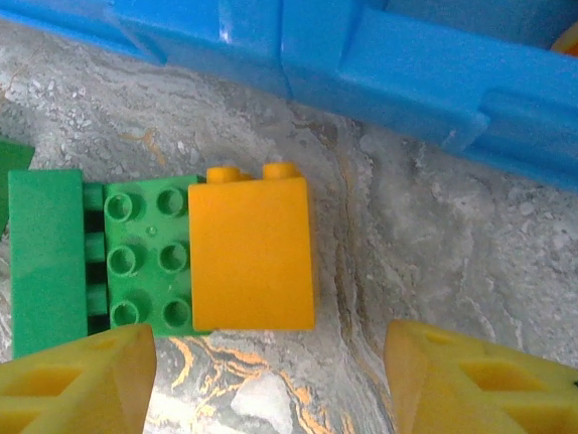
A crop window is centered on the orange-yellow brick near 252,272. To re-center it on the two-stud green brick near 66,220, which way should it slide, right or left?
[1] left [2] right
[1]
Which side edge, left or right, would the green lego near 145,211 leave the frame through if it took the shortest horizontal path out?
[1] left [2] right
[1]
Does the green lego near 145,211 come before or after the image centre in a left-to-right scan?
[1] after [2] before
[2]
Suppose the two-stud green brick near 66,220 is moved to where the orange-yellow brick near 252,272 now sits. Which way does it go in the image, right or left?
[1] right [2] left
[1]
